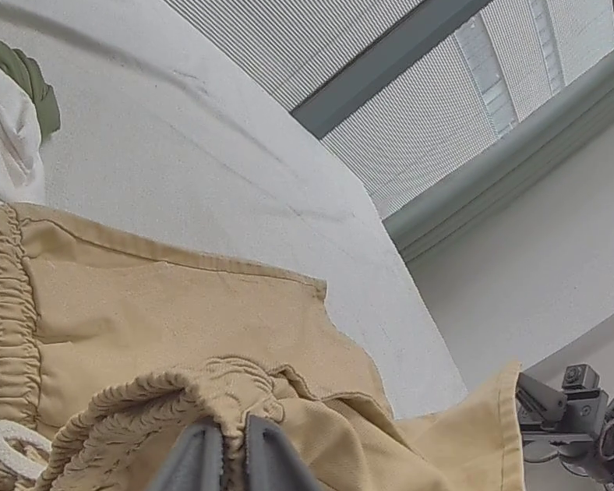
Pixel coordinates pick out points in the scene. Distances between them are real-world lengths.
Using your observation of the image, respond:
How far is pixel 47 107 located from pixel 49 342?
208 mm

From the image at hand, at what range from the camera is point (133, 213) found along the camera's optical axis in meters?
0.335

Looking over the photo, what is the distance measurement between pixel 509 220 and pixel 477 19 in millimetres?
1033

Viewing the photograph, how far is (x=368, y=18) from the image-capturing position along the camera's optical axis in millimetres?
1307

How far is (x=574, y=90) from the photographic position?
161.2 cm

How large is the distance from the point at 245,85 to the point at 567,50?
151.8 centimetres

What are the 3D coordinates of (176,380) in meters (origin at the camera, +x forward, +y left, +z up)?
(0.090, 0.030, -0.033)

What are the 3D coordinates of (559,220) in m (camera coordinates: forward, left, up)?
(1.875, -1.250, 0.105)

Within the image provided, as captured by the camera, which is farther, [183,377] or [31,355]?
[31,355]

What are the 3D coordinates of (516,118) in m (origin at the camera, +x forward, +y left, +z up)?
(1.769, -0.999, 0.569)

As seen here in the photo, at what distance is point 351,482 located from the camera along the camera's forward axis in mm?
119

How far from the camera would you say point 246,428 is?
8.2 centimetres

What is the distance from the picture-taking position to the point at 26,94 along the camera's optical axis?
0.234 m

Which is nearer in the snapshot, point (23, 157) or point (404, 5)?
point (23, 157)

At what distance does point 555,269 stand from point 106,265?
206.2 cm

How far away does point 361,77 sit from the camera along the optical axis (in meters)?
1.401

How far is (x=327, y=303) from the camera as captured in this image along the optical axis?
23.78 inches

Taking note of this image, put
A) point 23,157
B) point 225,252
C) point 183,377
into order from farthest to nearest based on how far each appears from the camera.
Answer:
point 225,252, point 23,157, point 183,377

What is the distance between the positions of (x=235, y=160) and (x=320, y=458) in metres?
0.547

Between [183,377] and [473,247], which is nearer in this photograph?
[183,377]

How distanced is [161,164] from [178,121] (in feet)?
0.404

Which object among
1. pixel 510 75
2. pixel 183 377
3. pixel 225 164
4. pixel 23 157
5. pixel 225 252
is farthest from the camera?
pixel 510 75

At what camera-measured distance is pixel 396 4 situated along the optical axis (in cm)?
129.9
